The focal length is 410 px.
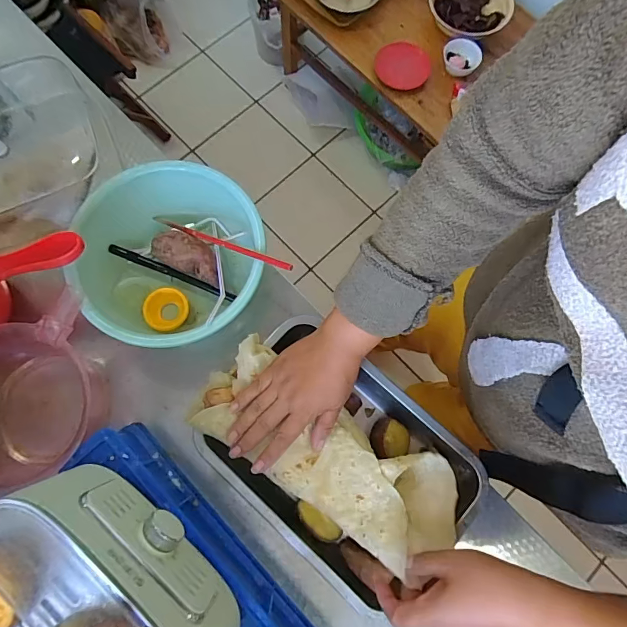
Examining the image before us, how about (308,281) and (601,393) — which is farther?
(308,281)

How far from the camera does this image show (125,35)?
1566mm

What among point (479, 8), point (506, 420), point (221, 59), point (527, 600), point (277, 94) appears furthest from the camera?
point (221, 59)

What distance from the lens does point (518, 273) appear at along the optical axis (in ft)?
1.47

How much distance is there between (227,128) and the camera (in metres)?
1.49

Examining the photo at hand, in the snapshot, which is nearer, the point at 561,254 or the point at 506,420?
the point at 561,254

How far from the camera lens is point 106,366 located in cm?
55.0

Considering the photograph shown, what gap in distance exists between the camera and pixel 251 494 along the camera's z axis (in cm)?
45.6

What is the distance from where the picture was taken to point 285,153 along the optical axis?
1541 mm

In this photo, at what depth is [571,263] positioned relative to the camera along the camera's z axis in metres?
0.28

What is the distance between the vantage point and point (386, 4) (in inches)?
45.15

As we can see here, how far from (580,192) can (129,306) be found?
1.727 feet

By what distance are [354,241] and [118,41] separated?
3.926 feet

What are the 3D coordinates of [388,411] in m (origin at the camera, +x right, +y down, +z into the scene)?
(0.096, 0.124, 0.521)

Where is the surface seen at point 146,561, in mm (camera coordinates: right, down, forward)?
(-132, 197, 325)

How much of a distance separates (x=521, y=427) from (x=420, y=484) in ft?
0.43

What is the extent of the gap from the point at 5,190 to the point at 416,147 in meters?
1.11

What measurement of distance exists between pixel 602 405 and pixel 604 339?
0.04 m

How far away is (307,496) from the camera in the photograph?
1.466 ft

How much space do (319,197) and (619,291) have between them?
1.34 m

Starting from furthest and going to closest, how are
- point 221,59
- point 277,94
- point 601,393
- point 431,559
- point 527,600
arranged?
1. point 221,59
2. point 277,94
3. point 431,559
4. point 527,600
5. point 601,393

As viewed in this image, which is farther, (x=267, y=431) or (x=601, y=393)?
(x=267, y=431)

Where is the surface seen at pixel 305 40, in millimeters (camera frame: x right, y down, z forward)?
(-27, -927, 1394)
